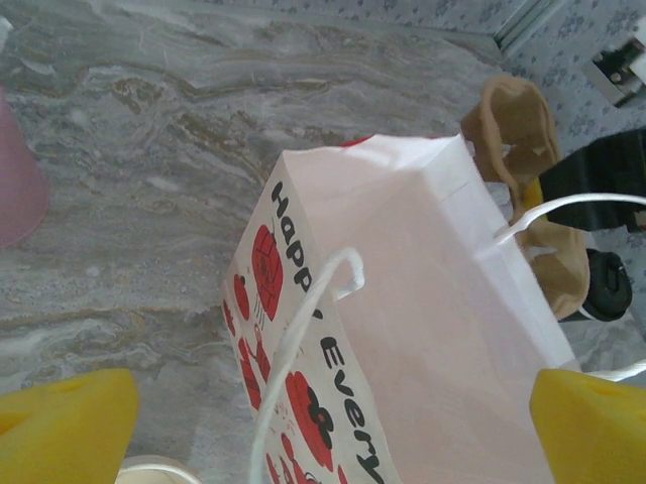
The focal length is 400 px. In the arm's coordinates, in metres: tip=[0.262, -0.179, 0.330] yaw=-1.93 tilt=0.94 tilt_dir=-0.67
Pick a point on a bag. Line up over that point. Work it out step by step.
Bag: pixel (411, 373)
Where the gripper would land: (200, 416)
Offset right in the image ≈ 0.150 m
Offset up in the image ≈ 0.032 m
Image right, in the arm's axes = (cos(yaw), sin(yaw)) = (cos(-1.93), sin(-1.93)) = (-0.352, -0.936)
Image up, in the arm's axes = (-sin(yaw), cos(yaw)) = (0.936, -0.352)
Move = offset right · image right + offset up · image up = 0.150 · (-0.352, -0.936) + 0.032 · (0.936, -0.352) = (-0.023, -0.152) m
New position = tip + move = (0.262, -0.179) + (-0.023, -0.152) = (0.239, -0.331) m
Length of the move = √((-0.023)² + (-0.152)²) = 0.154 m
Lined up to begin with (within 0.02 m)? 0.154 ≥ 0.02, so no
